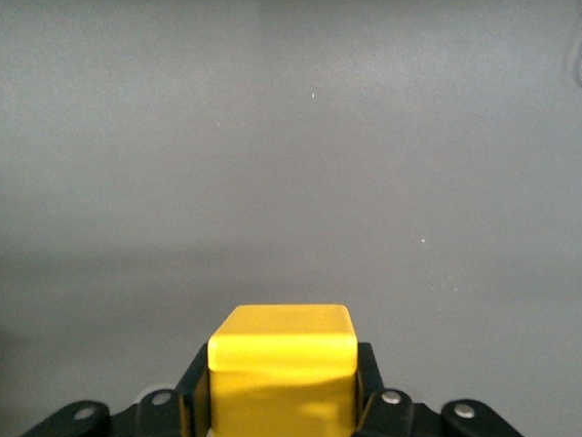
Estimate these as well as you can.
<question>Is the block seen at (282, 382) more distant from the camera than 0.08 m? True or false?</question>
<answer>True</answer>
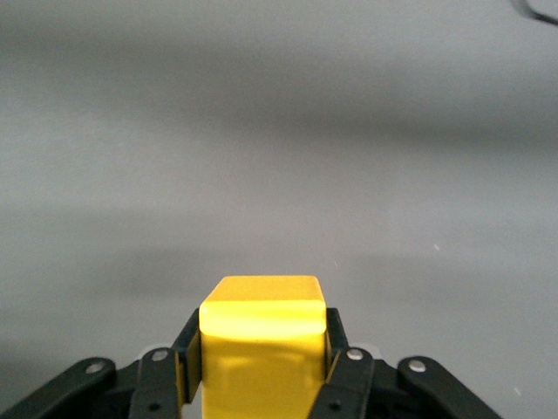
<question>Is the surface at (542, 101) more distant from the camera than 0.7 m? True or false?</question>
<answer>False</answer>
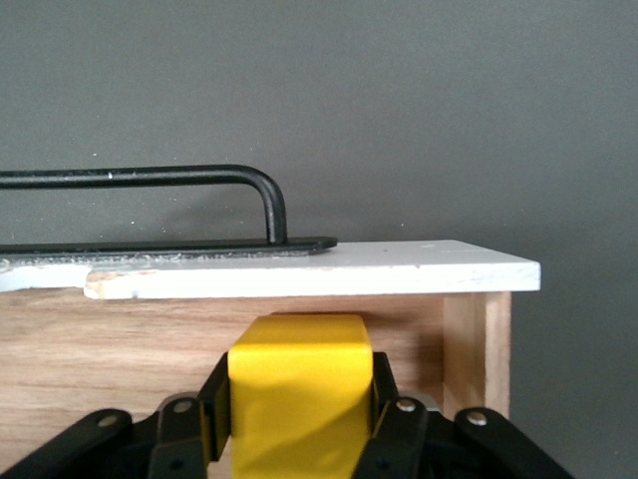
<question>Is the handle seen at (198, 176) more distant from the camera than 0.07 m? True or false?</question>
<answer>True</answer>
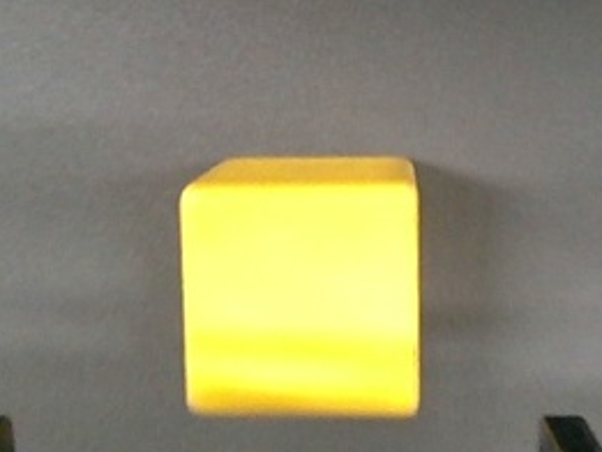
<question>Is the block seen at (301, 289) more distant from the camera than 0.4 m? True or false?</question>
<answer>False</answer>
